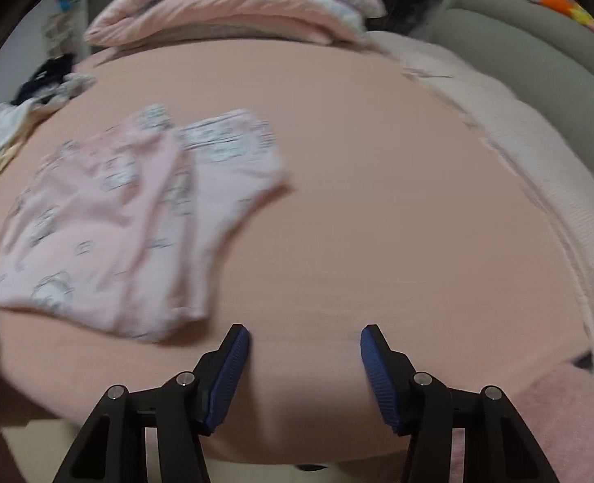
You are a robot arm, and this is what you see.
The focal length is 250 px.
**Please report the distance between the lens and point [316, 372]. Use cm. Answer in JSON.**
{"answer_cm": 9.2}

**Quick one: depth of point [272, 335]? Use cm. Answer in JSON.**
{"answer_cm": 10.2}

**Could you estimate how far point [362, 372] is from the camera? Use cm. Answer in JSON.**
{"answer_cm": 9.0}

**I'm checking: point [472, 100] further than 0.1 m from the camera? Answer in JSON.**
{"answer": true}

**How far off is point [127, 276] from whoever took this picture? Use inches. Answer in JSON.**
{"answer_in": 4.4}

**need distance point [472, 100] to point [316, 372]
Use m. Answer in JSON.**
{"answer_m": 0.385}

